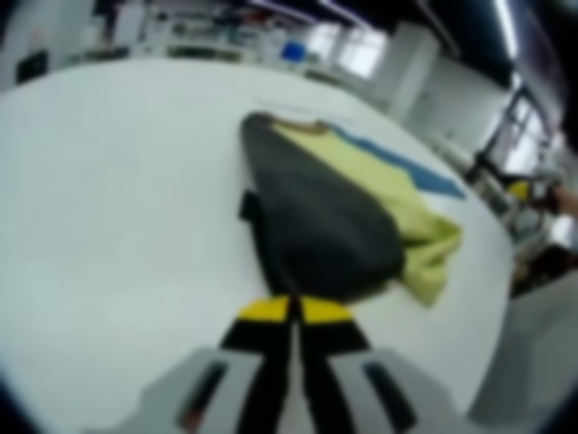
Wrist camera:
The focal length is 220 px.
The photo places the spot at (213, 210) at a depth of 17.4cm.
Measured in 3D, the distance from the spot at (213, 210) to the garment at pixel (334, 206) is 9.8cm.
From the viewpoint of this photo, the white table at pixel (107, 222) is 12.7cm away.
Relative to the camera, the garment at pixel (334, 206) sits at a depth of 16.8cm.
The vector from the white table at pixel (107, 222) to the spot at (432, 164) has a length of 78.0cm.
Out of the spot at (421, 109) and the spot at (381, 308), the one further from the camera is the spot at (421, 109).
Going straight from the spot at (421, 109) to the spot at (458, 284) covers 547.2cm.
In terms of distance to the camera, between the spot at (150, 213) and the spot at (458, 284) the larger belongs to the spot at (458, 284).
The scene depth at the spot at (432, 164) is 58.3cm.
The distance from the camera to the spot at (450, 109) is 345.3cm.
